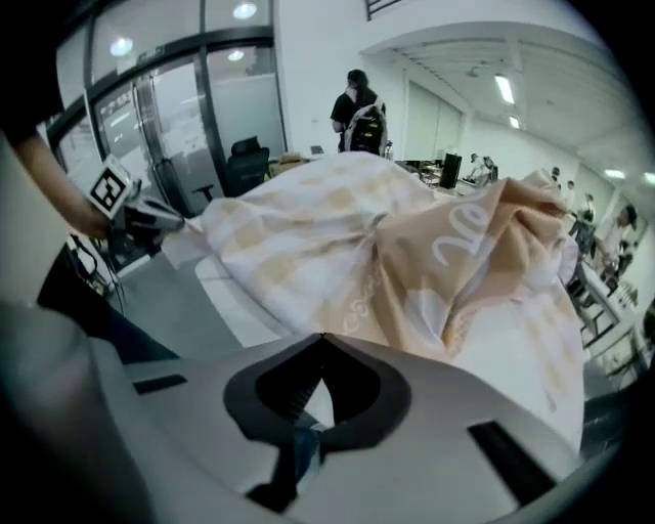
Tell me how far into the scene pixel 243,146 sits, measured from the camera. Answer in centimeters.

Approximately 128.9cm.

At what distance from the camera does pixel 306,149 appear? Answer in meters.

Approximately 1.913m.

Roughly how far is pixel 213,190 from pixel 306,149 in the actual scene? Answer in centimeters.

Approximately 147.0cm.

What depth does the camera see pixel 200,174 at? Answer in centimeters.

Approximately 161.9cm.

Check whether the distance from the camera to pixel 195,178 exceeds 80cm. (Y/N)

Y.

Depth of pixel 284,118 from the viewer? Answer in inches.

Approximately 65.5in.

